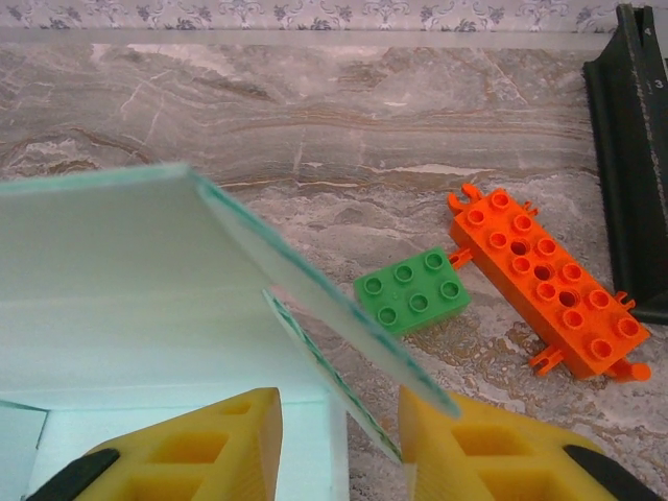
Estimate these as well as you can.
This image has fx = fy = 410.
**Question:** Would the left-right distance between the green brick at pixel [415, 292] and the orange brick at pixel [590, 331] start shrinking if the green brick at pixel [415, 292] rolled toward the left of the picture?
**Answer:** no

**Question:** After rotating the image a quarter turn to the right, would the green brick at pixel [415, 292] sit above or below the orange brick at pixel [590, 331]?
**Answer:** above

